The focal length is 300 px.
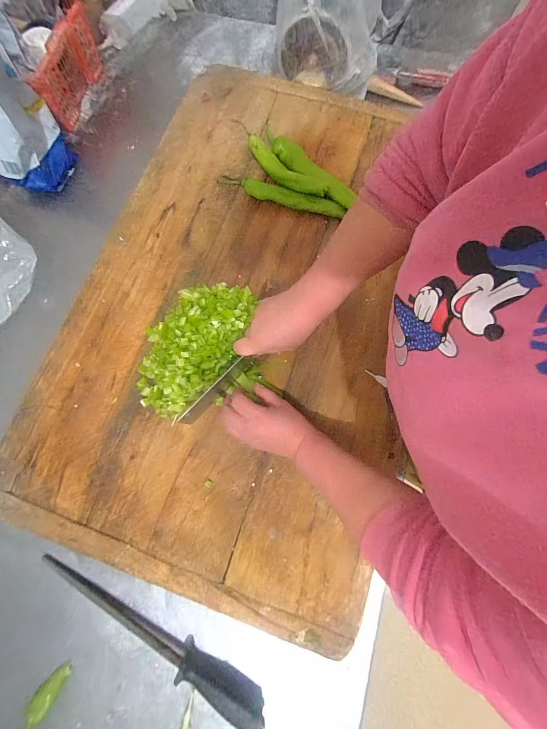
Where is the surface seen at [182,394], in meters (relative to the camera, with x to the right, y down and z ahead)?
(-0.139, 0.041, 0.459)

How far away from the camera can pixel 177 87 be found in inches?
27.06

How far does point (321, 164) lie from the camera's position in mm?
540

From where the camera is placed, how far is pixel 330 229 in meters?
0.522

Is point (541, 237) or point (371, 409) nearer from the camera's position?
point (541, 237)

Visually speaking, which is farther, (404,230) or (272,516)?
(272,516)

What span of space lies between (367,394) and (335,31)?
64.5 centimetres

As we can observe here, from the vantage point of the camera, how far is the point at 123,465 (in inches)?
17.85

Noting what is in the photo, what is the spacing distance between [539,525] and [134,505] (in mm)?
451

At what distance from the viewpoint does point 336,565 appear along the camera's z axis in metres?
0.437

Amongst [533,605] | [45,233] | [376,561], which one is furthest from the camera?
[45,233]

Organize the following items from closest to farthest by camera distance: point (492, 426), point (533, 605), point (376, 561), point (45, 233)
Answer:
point (533, 605), point (492, 426), point (376, 561), point (45, 233)

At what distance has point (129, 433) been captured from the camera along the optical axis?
46.3 centimetres

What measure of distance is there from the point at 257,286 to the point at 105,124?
58.1 centimetres

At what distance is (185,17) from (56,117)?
0.427 meters

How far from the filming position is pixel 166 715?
46.3 centimetres

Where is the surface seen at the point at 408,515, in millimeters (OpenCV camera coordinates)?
(121, 134, 292)

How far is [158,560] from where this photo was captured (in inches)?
17.06

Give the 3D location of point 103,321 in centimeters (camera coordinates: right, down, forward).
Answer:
(-28.4, -7.5, 48.8)

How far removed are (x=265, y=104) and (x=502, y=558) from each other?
0.757 m

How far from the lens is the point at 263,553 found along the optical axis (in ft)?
1.438

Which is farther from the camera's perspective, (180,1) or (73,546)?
(180,1)

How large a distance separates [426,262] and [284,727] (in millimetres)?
649
